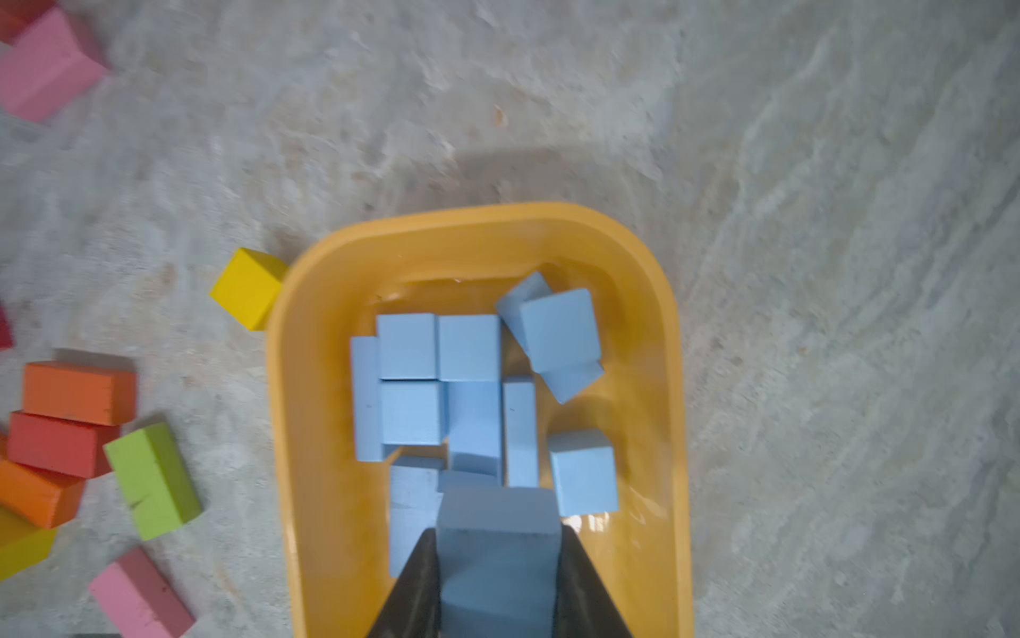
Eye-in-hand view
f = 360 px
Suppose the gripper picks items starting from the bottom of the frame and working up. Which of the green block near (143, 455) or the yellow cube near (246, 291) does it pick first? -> the green block
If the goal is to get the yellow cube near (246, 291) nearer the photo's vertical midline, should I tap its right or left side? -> left
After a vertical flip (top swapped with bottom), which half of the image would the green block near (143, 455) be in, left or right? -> left
